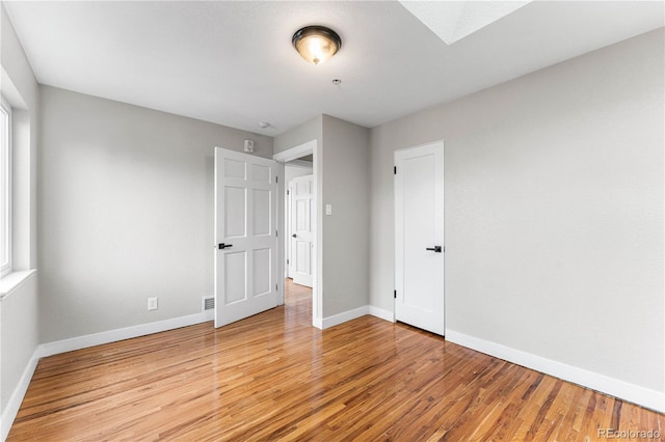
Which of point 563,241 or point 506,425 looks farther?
point 563,241

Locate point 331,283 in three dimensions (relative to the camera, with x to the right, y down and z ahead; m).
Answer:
(-0.01, 0.73, 3.32)

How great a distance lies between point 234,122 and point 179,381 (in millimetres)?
2783

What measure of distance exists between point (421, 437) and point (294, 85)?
275cm

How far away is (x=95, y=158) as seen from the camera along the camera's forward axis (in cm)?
279

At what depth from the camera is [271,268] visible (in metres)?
3.91

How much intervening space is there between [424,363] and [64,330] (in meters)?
3.28

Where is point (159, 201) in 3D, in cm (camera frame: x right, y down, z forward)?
(-190, -21, 314)

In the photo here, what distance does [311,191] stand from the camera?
532cm

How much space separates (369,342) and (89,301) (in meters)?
2.75

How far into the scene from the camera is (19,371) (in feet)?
6.36

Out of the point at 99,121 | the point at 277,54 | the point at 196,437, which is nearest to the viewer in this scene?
the point at 196,437

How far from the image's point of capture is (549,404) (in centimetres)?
191

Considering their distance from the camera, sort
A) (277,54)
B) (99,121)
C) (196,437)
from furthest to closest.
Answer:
(99,121) → (277,54) → (196,437)

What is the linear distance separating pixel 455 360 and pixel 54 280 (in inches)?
144

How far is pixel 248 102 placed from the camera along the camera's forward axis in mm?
2910

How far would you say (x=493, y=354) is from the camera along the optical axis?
2.57 metres

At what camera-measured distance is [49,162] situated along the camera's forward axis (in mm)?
2578

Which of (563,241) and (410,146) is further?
(410,146)

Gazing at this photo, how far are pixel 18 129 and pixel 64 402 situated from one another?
6.67 ft

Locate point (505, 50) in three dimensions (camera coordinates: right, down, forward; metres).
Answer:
(1.24, -1.22, 2.05)

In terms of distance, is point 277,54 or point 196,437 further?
point 277,54

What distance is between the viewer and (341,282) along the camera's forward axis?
3.43 metres
